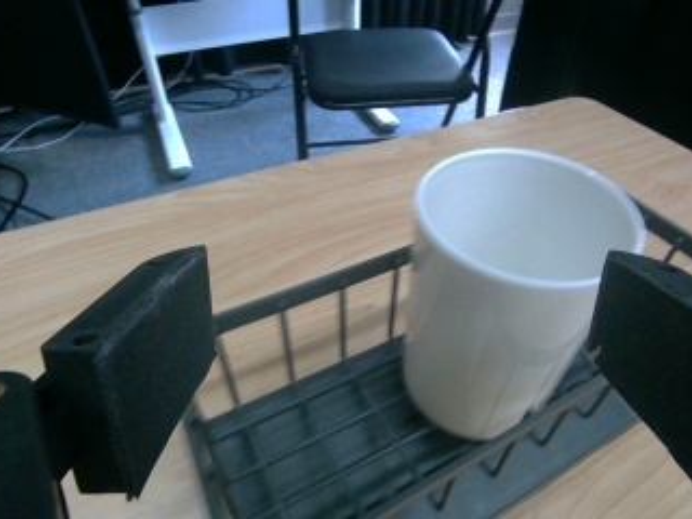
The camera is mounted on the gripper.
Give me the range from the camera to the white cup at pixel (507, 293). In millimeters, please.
It's 131 millimeters away.
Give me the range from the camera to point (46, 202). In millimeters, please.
It's 1410 millimeters away.
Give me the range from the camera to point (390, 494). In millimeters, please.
It's 206 millimeters away.
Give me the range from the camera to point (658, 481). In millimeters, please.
It's 231 millimeters away.
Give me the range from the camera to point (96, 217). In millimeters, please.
It's 388 millimeters away.
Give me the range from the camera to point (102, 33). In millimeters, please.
It's 1705 millimeters away.
